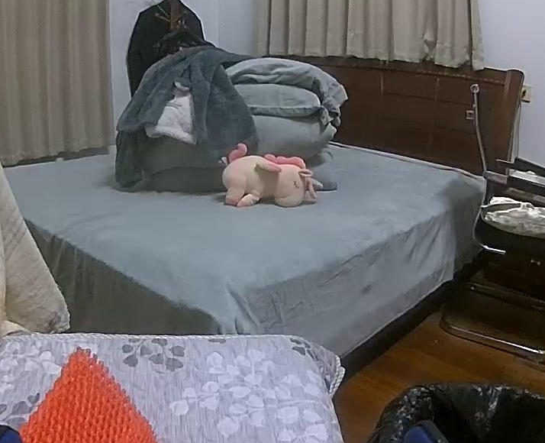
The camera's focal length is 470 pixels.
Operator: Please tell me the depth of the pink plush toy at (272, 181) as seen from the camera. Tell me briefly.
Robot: 1.47 m from the camera.
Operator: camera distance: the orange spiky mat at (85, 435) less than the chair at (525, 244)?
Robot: Yes.
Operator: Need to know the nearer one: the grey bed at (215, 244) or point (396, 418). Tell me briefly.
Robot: Point (396, 418) is closer.
